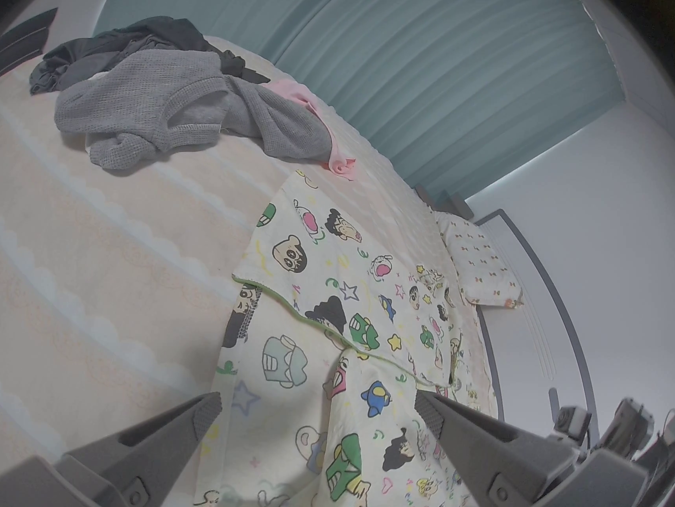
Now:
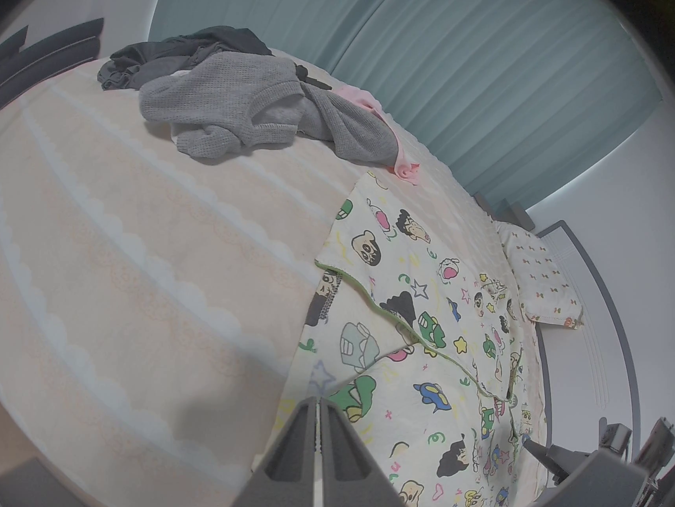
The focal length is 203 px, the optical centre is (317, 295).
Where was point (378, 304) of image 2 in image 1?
[303, 313]
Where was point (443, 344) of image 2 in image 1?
[376, 344]
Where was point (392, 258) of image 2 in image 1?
[319, 262]
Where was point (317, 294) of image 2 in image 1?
[234, 312]
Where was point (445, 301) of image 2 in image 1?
[377, 299]
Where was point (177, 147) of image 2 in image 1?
[90, 158]
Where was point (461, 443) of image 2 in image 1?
[402, 438]
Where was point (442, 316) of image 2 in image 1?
[375, 315]
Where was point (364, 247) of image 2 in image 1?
[288, 253]
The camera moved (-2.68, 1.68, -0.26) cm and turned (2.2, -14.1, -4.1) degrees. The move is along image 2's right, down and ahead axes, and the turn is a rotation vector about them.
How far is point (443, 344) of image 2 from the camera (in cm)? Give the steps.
Match in image 1: (376, 344)
Lens distortion: too large to triangulate
Depth ≈ 21.4 cm
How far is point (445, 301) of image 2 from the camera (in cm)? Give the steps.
Match in image 1: (377, 299)
Lens distortion: too large to triangulate
Depth ≈ 24.1 cm
